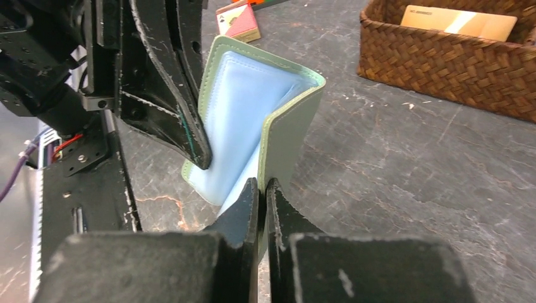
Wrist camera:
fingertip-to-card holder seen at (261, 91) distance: 4.9 cm.
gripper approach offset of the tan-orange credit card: 21.5 cm.
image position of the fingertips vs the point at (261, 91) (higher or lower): Lower.
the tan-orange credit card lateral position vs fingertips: Right by 23.5 cm.
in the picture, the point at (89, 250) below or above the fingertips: Below.
